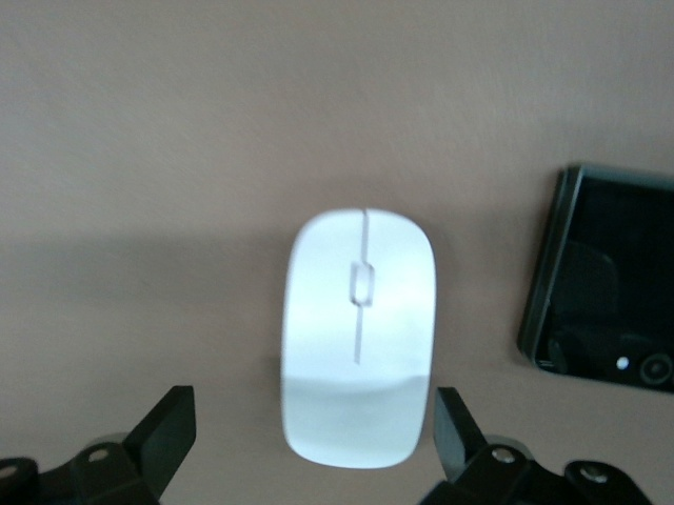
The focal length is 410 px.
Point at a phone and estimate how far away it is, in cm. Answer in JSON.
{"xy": [611, 279], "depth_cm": 15.8}
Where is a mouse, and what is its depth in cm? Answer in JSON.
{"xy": [359, 335], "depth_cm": 15.4}
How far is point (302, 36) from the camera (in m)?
0.158
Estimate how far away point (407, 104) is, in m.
0.160
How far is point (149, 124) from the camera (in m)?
0.165
